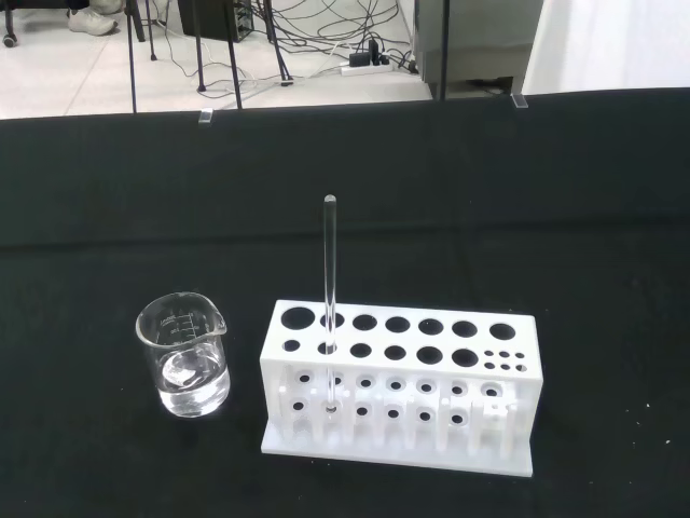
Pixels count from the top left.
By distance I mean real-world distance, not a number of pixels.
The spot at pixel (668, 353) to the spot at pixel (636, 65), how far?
~92.0 cm
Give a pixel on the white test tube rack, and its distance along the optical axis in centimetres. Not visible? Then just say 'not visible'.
(401, 386), 54.9 cm
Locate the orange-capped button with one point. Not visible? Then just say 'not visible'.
not visible
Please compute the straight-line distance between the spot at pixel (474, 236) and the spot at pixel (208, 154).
~40.4 cm
